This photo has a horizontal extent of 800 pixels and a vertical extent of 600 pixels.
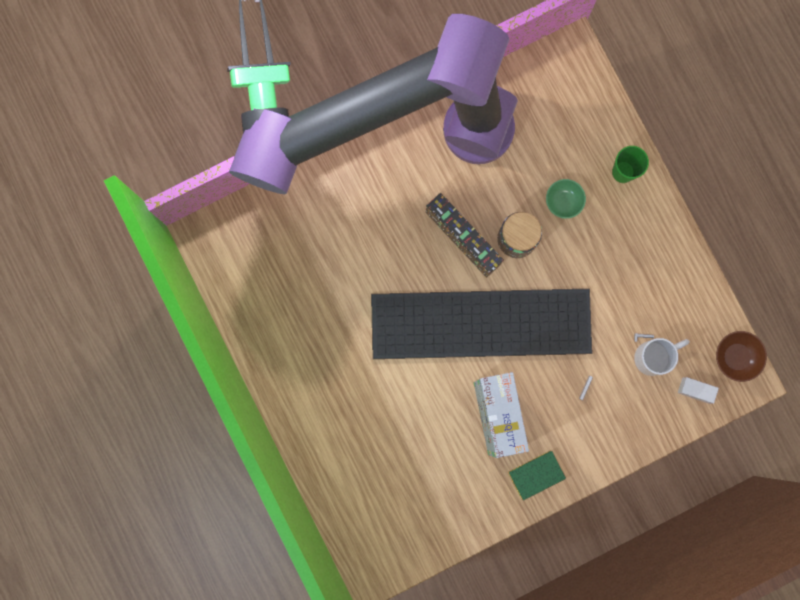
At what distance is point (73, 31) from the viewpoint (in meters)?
3.428

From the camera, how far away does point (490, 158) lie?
105.31 inches

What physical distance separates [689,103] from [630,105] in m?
0.751

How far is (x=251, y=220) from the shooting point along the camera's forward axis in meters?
2.697

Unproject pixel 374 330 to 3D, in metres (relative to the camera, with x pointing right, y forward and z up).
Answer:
(-0.050, 2.663, -0.060)

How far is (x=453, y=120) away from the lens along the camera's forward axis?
102.13 inches

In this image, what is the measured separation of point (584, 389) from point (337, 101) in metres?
0.789

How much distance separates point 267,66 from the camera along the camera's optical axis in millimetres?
2353

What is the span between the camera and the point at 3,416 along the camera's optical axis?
3.340m

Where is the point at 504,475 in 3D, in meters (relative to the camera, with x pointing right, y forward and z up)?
(0.205, 2.652, -0.345)

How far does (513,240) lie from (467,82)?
0.460 meters

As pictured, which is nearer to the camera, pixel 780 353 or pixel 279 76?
pixel 279 76

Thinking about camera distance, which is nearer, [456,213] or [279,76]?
[279,76]

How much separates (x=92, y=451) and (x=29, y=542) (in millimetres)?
268

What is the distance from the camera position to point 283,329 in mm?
2677

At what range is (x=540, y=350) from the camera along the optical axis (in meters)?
2.660
